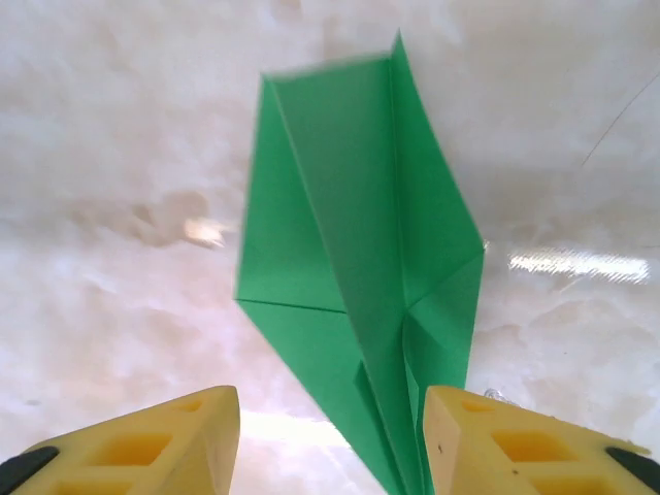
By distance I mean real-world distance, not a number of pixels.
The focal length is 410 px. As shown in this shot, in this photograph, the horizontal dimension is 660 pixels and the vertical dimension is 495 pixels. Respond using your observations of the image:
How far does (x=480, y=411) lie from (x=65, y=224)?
208 millimetres

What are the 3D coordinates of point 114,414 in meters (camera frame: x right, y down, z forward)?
(-0.107, 0.081, 0.200)

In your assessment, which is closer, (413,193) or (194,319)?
(413,193)

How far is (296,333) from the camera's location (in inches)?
6.95

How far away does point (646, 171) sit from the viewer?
0.490 feet

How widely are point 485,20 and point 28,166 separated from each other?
0.224 metres

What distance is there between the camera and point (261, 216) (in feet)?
0.586

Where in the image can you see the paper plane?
(351, 237)

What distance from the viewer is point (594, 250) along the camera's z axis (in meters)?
0.154

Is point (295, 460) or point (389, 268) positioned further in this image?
point (295, 460)

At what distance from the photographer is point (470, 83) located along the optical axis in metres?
0.160

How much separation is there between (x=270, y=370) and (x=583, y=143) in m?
0.158

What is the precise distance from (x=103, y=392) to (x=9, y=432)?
6.4 centimetres

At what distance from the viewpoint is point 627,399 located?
0.505ft

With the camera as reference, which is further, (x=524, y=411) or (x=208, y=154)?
(x=208, y=154)

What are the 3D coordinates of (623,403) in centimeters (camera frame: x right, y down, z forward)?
(11.3, 5.8, 15.4)

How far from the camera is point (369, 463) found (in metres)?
0.163

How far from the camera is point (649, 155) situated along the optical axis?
5.87 inches
